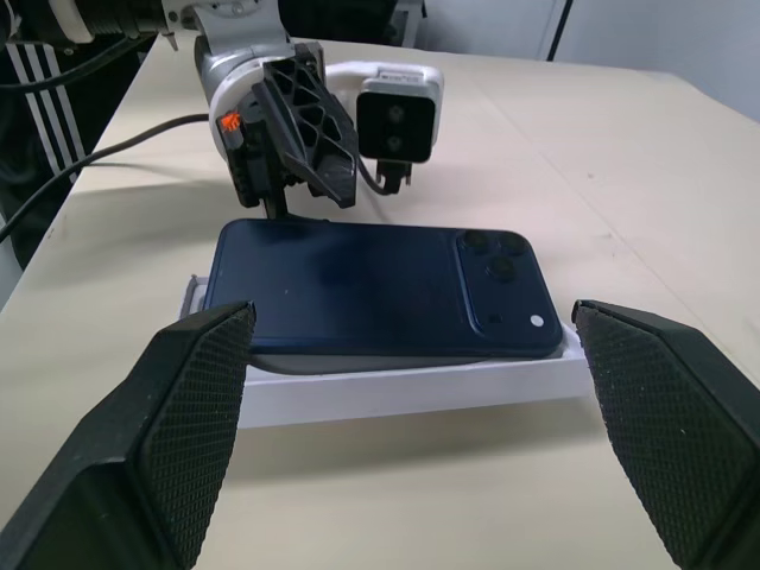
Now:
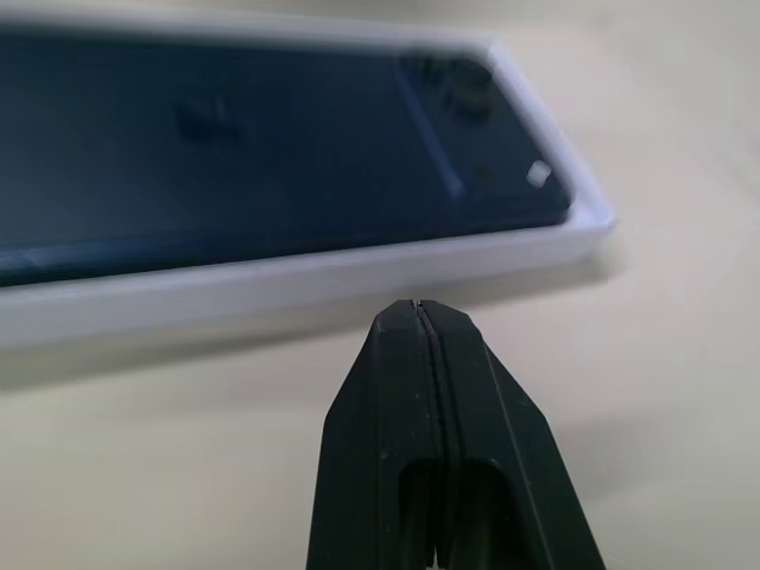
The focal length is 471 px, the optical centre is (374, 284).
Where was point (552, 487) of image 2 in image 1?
on the gripper
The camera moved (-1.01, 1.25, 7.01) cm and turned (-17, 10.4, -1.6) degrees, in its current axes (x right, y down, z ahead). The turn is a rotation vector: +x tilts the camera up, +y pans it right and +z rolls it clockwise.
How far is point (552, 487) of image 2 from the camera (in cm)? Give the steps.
Match in image 1: it moves with the camera, so can't triangulate
Depth ≈ 5.7 cm
